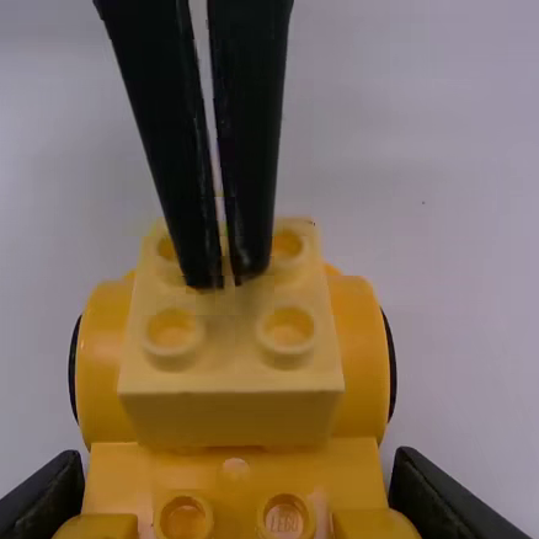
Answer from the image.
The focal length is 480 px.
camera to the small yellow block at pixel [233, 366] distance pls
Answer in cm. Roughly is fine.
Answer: 7 cm
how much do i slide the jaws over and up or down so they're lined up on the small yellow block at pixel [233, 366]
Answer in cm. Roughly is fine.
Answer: left 0 cm, up 4 cm
